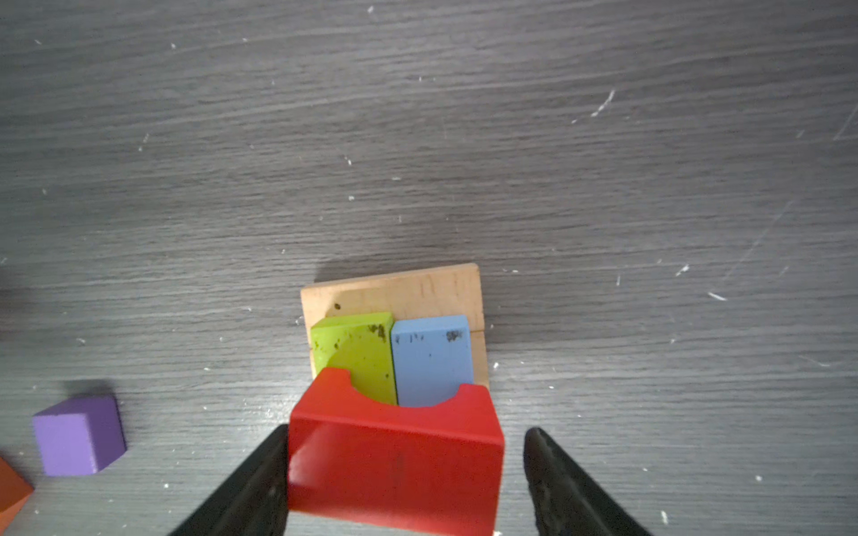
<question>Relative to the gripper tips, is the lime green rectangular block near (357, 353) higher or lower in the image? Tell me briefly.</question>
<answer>In the image, the lime green rectangular block near (357, 353) appears higher than the gripper tips.</answer>
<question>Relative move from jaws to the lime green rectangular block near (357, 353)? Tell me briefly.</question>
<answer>Looks like 1.9 centimetres left, 1.2 centimetres up and 2.4 centimetres forward.</answer>
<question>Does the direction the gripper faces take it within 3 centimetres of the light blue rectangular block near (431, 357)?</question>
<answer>yes</answer>
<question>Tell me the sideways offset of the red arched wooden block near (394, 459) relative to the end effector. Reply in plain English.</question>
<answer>Roughly 0.4 centimetres left for the red arched wooden block near (394, 459).</answer>
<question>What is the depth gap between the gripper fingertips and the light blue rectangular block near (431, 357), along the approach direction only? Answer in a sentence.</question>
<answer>That'd be 2.2 centimetres.</answer>
